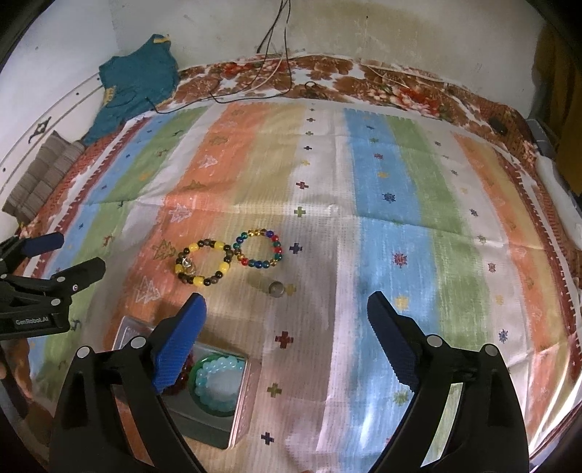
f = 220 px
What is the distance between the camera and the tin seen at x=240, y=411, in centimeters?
14 cm
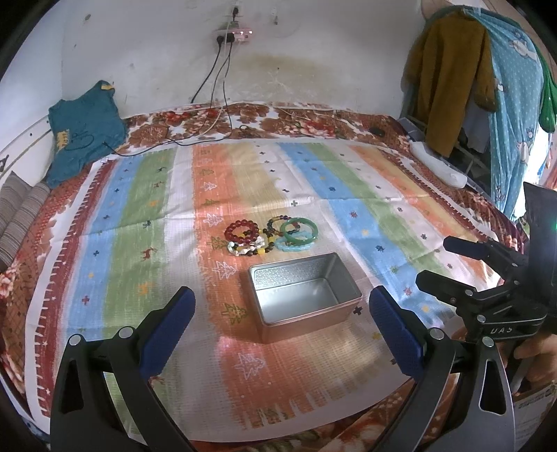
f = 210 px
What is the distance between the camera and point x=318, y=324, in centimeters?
28 cm
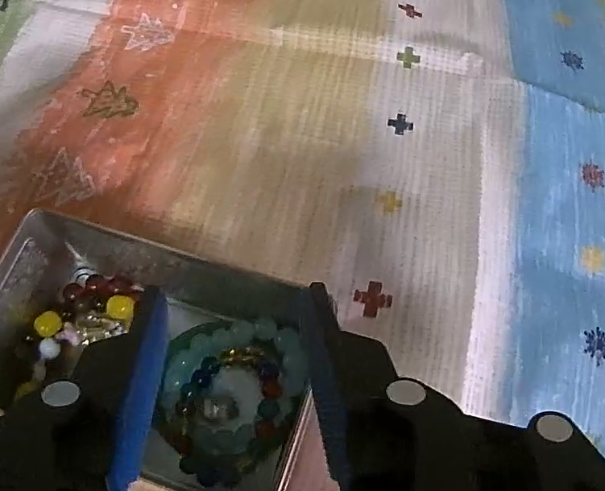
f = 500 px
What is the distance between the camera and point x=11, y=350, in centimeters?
20 cm
